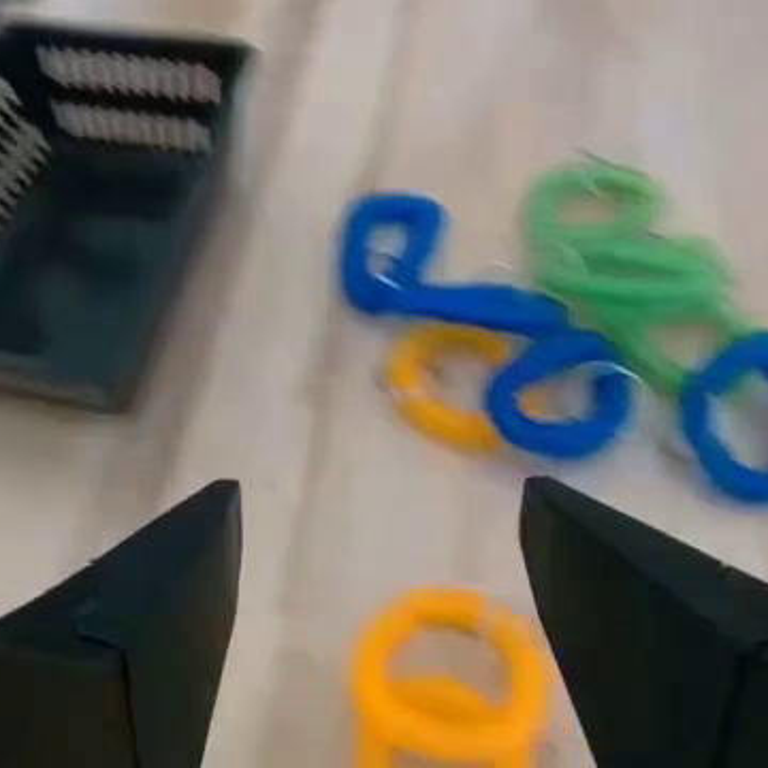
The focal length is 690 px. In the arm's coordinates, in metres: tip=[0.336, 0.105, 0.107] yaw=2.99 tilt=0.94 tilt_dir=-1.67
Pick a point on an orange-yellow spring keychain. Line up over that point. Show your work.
Orange-yellow spring keychain: pixel (427, 717)
Spot straight below the gripper: (374, 653)
Gap right in the image ≈ 0.014 m
Gap up in the image ≈ -0.018 m
Image right, in the arm's axes = (cos(yaw), sin(yaw)) = (cos(2.99), sin(2.99)) = (-0.989, 0.151)
Image up, in the arm's axes = (-sin(yaw), cos(yaw)) = (-0.151, -0.989)
Move = gap right * image right + gap up * image up = 0.014 * (-0.989, 0.151) + (-0.018) * (-0.151, -0.989) = (-0.011, 0.020) m
Goal = tip + move = (0.336, 0.105) + (-0.011, 0.020) = (0.325, 0.125) m
Distance to move = sqrt((-0.011)^2 + 0.020^2) = 0.023 m
Lined up already (within 0.02 m)? 0.023 >= 0.02, so no
